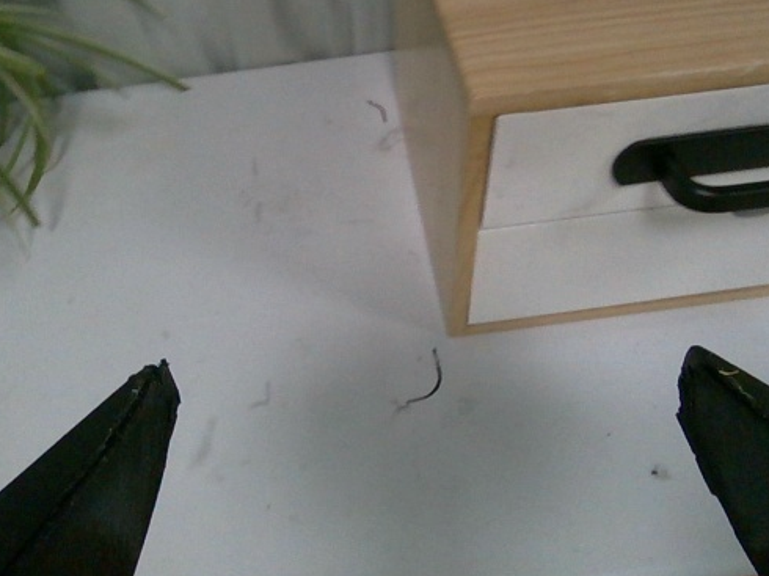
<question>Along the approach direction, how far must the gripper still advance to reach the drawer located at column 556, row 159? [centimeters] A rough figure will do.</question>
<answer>17 centimeters.</answer>
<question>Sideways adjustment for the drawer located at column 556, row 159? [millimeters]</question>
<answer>81 millimeters right.</answer>
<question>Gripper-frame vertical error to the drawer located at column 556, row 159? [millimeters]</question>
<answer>44 millimeters down.</answer>
